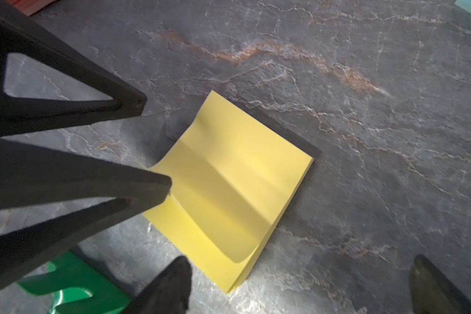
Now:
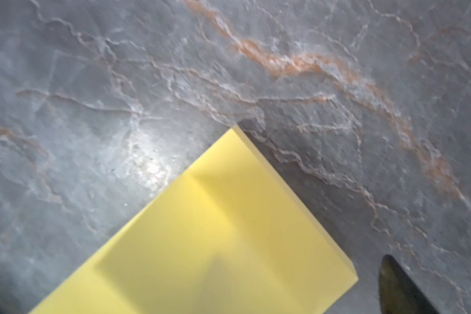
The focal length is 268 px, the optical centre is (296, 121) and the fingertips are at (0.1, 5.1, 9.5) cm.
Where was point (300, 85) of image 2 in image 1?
[251, 62]
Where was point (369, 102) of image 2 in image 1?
[293, 56]
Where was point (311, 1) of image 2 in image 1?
[246, 21]
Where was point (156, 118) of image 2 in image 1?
[178, 109]
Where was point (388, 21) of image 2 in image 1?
[290, 12]
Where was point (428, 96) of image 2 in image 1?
[328, 39]
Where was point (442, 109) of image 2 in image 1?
[340, 42]
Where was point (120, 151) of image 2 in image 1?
[161, 134]
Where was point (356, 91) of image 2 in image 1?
[283, 53]
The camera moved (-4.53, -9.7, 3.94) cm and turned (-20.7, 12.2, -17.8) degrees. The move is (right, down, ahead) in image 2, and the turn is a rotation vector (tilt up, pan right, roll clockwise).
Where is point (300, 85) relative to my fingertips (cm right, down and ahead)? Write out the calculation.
Match in image 1: (251, 62)
Lens distortion: small
Corrected for the turn = (251, 62) rotated by (20.7, -12.2, 17.8) degrees = (219, -85)
Shift in y = -85 - 85 = -170 px
Pixels from centre = -85 - 121 = -206 px
Depth = (focal length * move down - pixels from centre * move ahead) / shift = (268 * (-9.7) - (-206) * 3.94) / (-170) = (-2599.6 - (-811.64)) / (-170) = -1787.96 / (-170) = 10.5 cm
Right of the camera = (x - centre x) * depth / focal length = (300 - 296) * 10.5 / 268 = 0.2 cm
Down from the camera = (y - centre y) * depth / focal length = (85 - 121) * 10.5 / 268 = -1.4 cm
From the fingertips = (right, down, depth) - fingertips = (0.2, -1.4, 10.5) - (0.1, 5.1, 9.5) = (0.1, -6.5, 1.0) cm
Between the fingers? no
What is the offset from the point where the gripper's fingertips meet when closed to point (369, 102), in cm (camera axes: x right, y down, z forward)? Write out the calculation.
Match in image 1: (293, 56)
Lens distortion: small
Corrected for the turn = (293, 56) rotated by (20.7, -12.2, 17.8) degrees = (271, -70)
Shift in y = -70 - 102 = -172 px
Pixels from centre = -70 - 121 = -191 px
Depth = (focal length * move down - pixels from centre * move ahead) / shift = (268 * (-9.7) - (-191) * 3.94) / (-172) = (-2599.6 - (-752.54)) / (-172) = -1847.06 / (-172) = 10.7 cm
Right of the camera = (x - centre x) * depth / focal length = (369 - 296) * 10.7 / 268 = 2.9 cm
Down from the camera = (y - centre y) * depth / focal length = (102 - 121) * 10.7 / 268 = -0.8 cm
From the fingertips = (right, down, depth) - fingertips = (2.9, -0.8, 10.7) - (0.1, 5.1, 9.5) = (2.8, -5.9, 1.2) cm
Between the fingers? no
